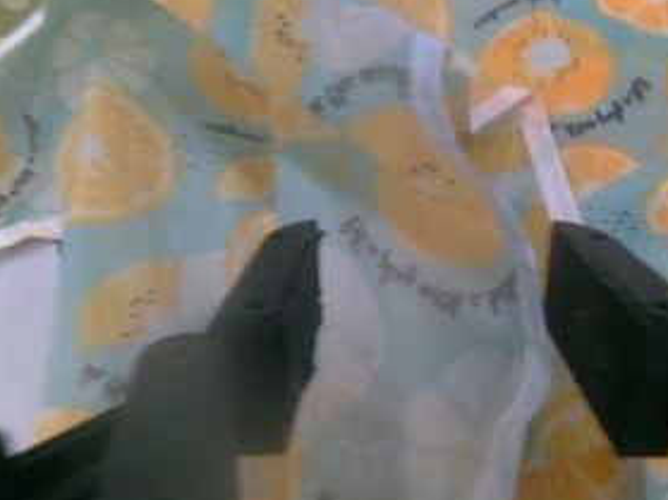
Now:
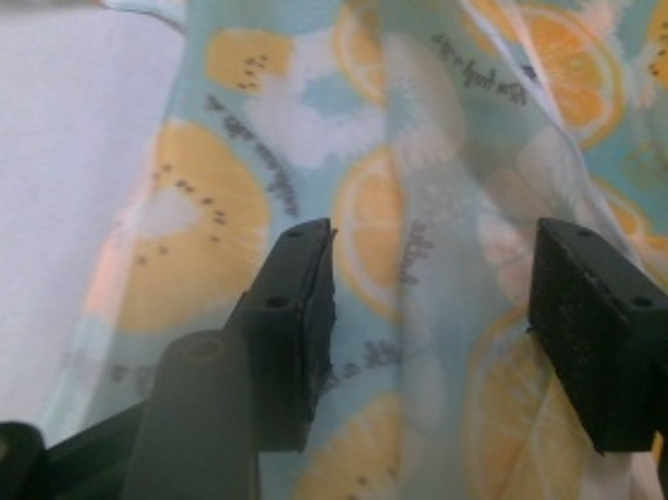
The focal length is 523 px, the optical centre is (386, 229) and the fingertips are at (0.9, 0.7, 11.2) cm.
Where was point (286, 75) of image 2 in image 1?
[176, 305]
